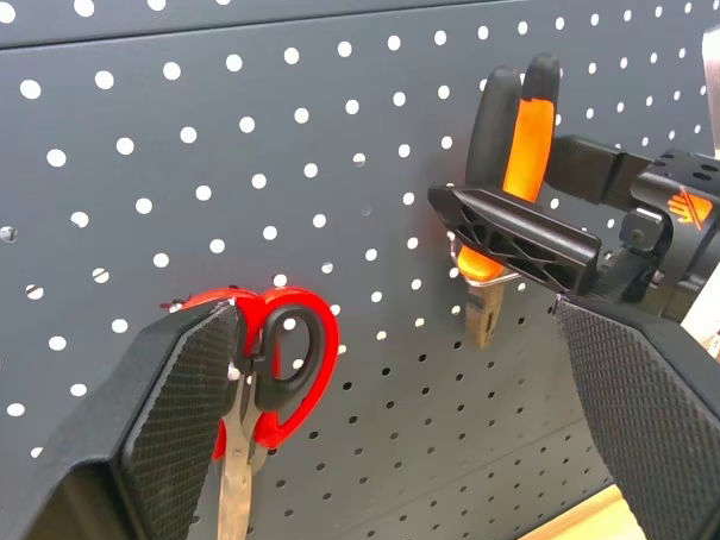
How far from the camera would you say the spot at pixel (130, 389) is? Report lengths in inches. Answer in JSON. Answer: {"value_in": 2.6}
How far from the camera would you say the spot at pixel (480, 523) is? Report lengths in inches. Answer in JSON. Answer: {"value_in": 14.0}
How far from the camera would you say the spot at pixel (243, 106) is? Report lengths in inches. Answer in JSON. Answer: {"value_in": 7.2}
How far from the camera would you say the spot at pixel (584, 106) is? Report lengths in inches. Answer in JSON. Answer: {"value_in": 10.0}
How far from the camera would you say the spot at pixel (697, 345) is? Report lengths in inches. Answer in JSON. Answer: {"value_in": 2.9}
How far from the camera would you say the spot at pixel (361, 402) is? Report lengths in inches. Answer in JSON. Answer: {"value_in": 10.3}
